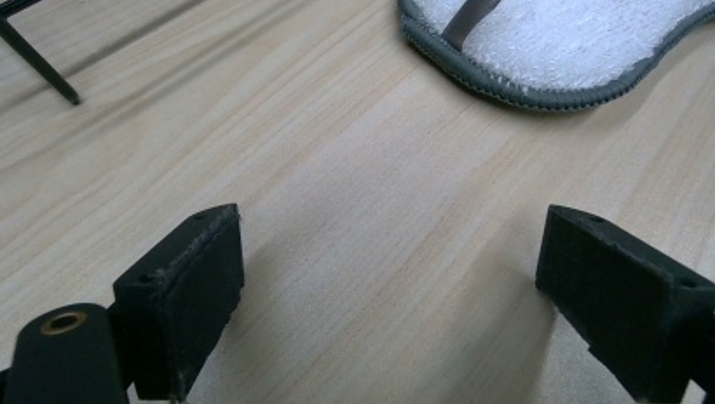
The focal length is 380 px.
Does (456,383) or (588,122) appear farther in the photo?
(588,122)

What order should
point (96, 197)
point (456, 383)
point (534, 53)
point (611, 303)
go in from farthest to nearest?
point (534, 53) → point (96, 197) → point (456, 383) → point (611, 303)

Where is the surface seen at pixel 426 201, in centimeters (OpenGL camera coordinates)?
(2.1, 0.0, -11.4)

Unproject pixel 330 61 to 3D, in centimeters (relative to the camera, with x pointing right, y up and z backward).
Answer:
(-1.0, 5.3, -14.2)

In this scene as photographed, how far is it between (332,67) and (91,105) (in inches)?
3.40

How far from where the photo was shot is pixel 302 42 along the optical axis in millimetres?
147

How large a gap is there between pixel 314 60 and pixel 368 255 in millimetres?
80

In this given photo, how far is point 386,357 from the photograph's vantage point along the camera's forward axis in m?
0.094

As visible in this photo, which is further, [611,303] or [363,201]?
[363,201]

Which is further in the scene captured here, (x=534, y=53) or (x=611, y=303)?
(x=534, y=53)

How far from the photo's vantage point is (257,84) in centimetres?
13.6

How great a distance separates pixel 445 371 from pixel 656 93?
0.416 ft

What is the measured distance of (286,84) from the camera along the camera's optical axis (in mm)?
136

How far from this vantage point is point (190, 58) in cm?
14.2

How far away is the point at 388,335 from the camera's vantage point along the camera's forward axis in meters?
0.096

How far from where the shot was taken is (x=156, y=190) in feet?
0.378

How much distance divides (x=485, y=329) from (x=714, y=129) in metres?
0.110

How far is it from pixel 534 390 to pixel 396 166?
0.071 metres

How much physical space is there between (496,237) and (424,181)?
2.7cm

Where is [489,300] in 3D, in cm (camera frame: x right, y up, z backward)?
(3.5, -2.6, -10.1)

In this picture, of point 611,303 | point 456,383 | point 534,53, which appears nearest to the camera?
point 611,303

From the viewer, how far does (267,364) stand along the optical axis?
93 mm

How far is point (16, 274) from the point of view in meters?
0.103
